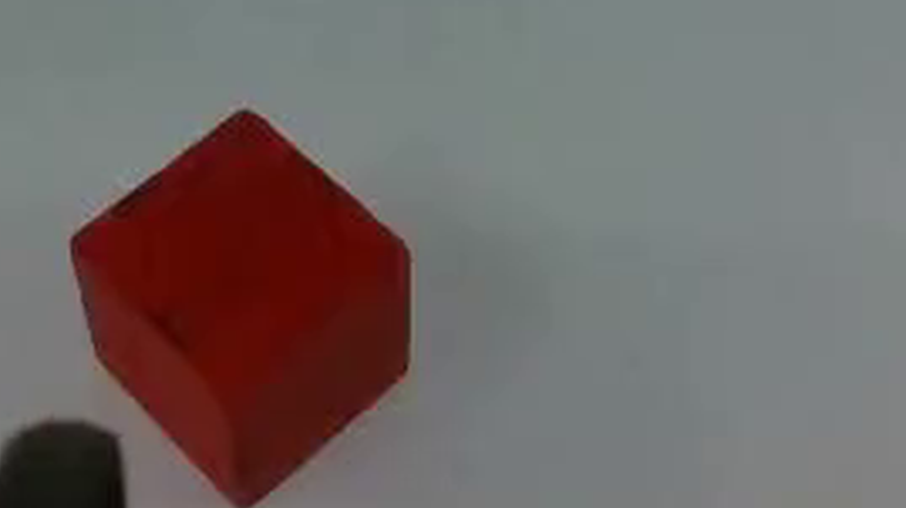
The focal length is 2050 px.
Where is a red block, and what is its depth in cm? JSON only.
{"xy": [244, 304], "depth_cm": 39.0}
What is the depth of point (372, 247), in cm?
39.7
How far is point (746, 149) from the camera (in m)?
0.469
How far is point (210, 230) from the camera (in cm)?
40.2
